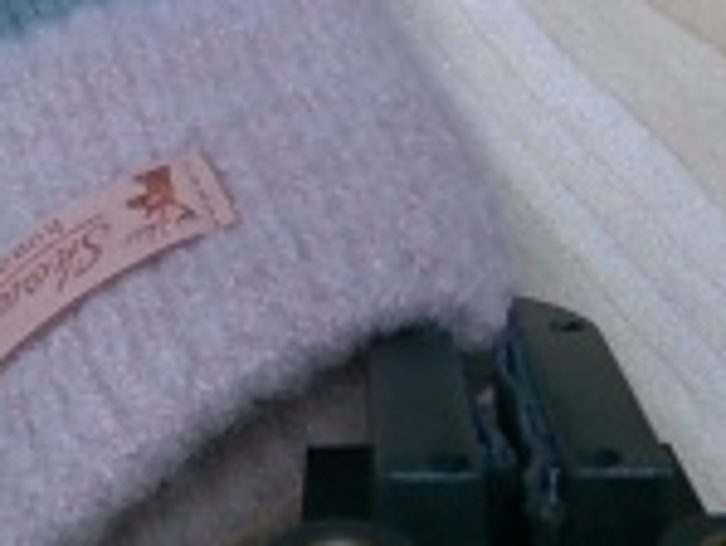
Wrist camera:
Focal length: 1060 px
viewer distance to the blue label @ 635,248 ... no blue label in view
the spot at pixel 246,187 distance from lens ... 120 mm
lens-to-fuzzy pink cuff @ 90,368 distance ... 112 mm
